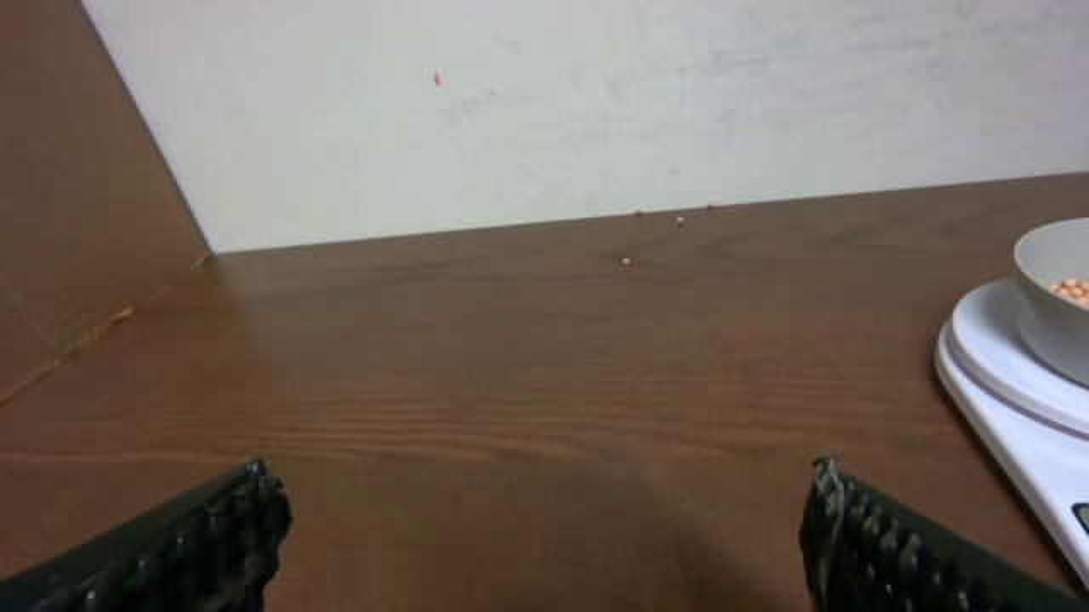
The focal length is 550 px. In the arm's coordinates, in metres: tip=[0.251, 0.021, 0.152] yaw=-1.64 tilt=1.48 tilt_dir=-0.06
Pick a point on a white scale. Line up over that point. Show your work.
White scale: at (1023, 405)
Spot straight below the gripper: below the picture
Gap right in the picture ≈ 0.210 m
Gap up in the picture ≈ 0.136 m
Picture right, in the arm's axes = (cos(yaw), sin(yaw)) = (cos(-1.64), sin(-1.64)) = (-0.069, -0.998)
Picture up, in the arm's axes = (-sin(yaw), cos(yaw)) = (0.998, -0.069)
Move = gap right × picture right + gap up × picture up = 0.210 × (-0.069, -0.998) + 0.136 × (0.998, -0.069) = (0.121, -0.219) m
Target = tip + move = (0.251, 0.021) + (0.121, -0.219) = (0.372, -0.198) m
Distance to move = √(0.121² + (-0.219)²) = 0.250 m
Lined up before the move (within 0.02 m)? 0.250 ≥ 0.02, so no
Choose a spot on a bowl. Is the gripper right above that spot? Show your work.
Bowl: at (1052, 247)
Spot straight below the gripper: below the picture
Gap right in the picture ≈ 0.265 m
Gap up in the picture ≈ 0.209 m
Picture right, in the arm's axes = (cos(yaw), sin(yaw)) = (cos(-1.64), sin(-1.64)) = (-0.069, -0.998)
Picture up, in the arm's axes = (-sin(yaw), cos(yaw)) = (0.998, -0.069)
Move = gap right × picture right + gap up × picture up = 0.265 × (-0.069, -0.998) + 0.209 × (0.998, -0.069) = (0.190, -0.279) m
Target = tip + move = (0.251, 0.021) + (0.190, -0.279) = (0.441, -0.258) m
Distance to move = √(0.190² + (-0.279)²) = 0.338 m
Lined up (within 0.02 m)? 0.338 ≥ 0.02, so no
